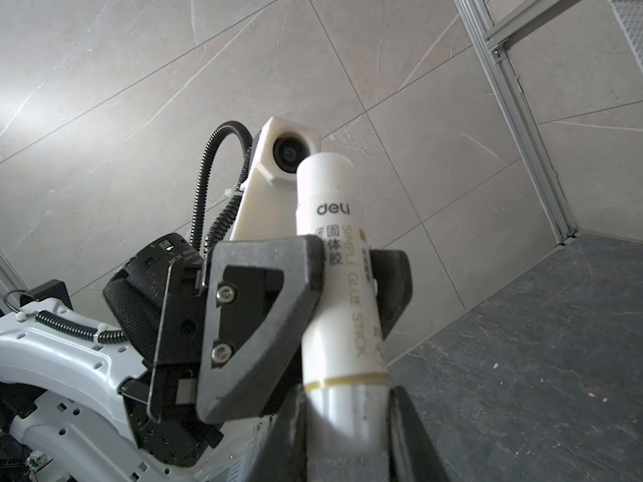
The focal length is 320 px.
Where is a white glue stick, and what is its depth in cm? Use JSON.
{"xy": [346, 378], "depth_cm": 8.2}
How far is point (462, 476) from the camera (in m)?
0.38
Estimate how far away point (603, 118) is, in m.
0.54
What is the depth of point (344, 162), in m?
0.12
